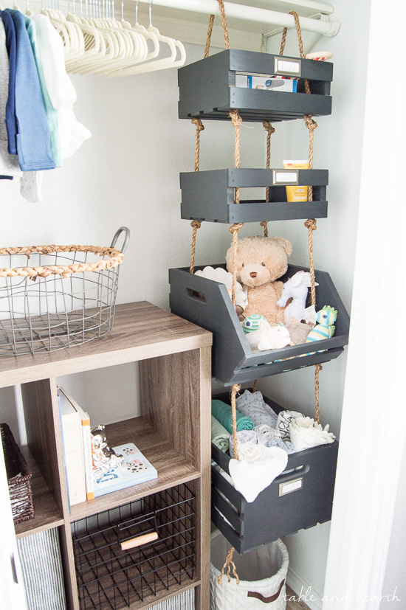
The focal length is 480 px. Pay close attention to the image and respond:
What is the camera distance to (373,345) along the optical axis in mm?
1104

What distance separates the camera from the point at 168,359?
1.44m

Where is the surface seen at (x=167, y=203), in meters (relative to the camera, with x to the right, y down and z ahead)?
(-0.12, -0.34, 1.61)

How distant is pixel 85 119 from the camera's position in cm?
141

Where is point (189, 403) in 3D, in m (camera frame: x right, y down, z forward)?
(-0.04, 0.27, 1.35)

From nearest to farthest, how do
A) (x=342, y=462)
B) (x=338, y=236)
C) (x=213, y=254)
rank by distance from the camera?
(x=342, y=462)
(x=338, y=236)
(x=213, y=254)

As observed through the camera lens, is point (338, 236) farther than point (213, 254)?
No

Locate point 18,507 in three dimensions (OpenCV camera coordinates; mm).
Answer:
(-436, 479, 1147)

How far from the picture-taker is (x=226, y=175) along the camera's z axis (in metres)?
1.18

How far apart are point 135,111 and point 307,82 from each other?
0.52 metres

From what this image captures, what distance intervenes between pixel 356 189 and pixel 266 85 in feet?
1.30

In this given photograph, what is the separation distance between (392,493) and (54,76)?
1.19m

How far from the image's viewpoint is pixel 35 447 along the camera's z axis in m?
1.36

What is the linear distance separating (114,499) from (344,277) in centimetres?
91

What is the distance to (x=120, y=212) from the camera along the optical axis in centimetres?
152

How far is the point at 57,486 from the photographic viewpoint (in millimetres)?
1166

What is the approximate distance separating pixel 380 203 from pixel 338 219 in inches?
17.4

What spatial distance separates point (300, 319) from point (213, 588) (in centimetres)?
90

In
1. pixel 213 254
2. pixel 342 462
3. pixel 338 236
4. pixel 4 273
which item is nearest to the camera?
pixel 4 273

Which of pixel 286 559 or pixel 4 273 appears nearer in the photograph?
pixel 4 273

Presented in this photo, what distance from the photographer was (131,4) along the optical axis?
1.30 meters

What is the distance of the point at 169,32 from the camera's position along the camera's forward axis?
4.82 ft

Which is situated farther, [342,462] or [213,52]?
[213,52]
